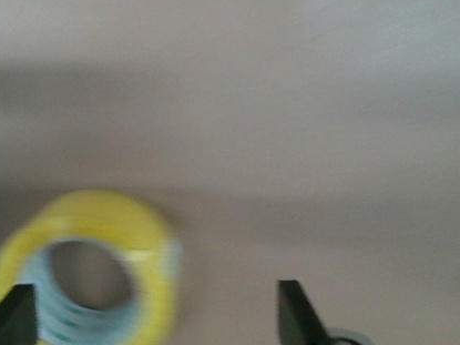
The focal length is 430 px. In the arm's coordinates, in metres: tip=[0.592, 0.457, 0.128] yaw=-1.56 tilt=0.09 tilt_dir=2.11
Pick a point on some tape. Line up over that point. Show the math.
Tape: at (85, 343)
Going straight down, the gripper lands at: (184, 193)
Gap right in the picture ≈ -0.063 m
Gap up in the picture ≈ -0.094 m
Picture right, in the arm's axes = (cos(yaw), sin(yaw)) = (cos(-1.56), sin(-1.56)) = (0.011, -1.000)
Picture up, in the arm's axes = (-sin(yaw), cos(yaw)) = (1.000, 0.011)
Move = gap right × picture right + gap up × picture up = -0.063 × (0.011, -1.000) + (-0.094) × (1.000, 0.011) = (-0.095, 0.062) m
New position = tip + move = (0.592, 0.457) + (-0.095, 0.062) = (0.497, 0.519) m
Distance to move = √((-0.095)² + 0.062²) = 0.113 m
Lined up already (within 0.02 m)? 0.113 ≥ 0.02, so no
